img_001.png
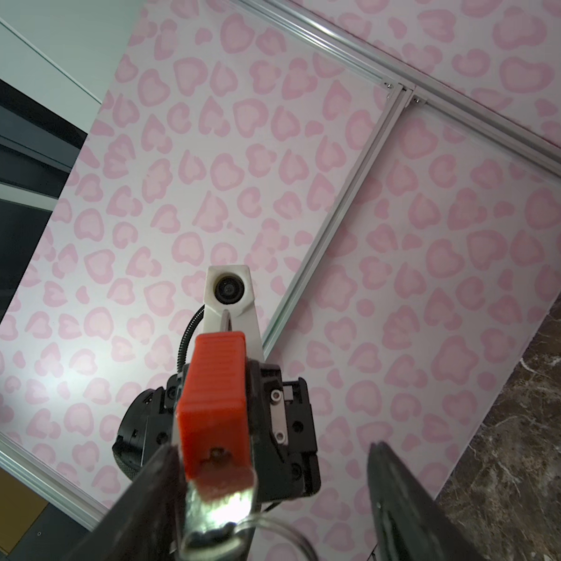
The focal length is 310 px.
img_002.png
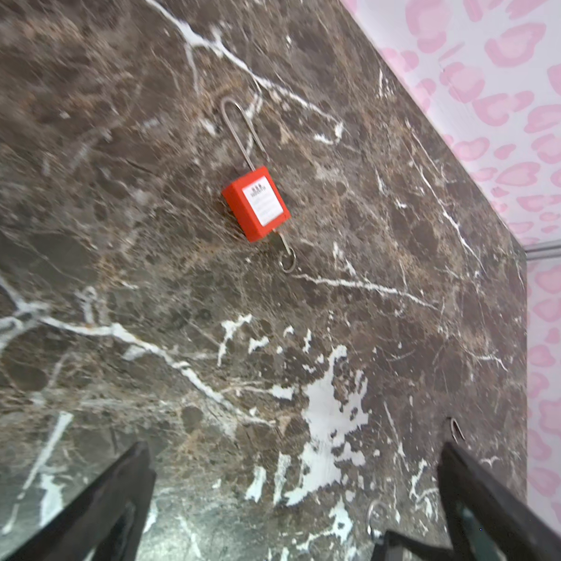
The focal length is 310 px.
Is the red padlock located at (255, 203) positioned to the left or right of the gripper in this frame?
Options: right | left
left

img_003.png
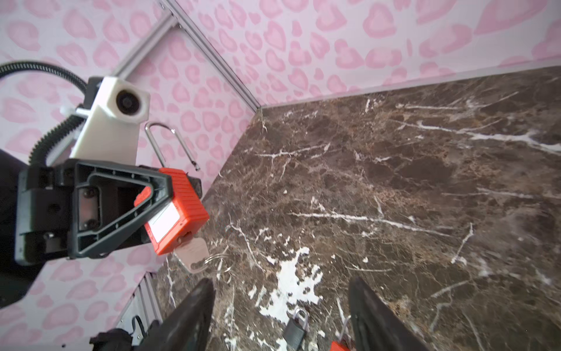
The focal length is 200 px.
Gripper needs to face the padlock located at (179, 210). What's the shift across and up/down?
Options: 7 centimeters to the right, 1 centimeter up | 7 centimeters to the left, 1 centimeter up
7 centimeters to the left, 1 centimeter up

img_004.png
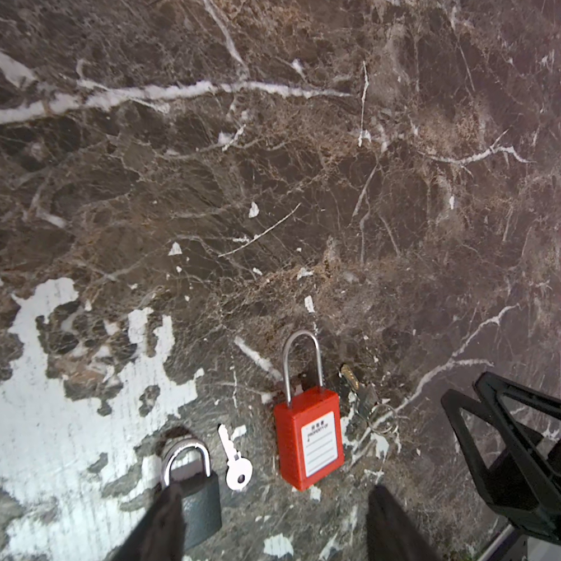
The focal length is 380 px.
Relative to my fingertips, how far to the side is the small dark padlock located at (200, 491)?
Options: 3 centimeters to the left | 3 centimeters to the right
3 centimeters to the left

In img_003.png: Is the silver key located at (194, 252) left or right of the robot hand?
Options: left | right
left

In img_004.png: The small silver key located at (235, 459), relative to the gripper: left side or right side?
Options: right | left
left

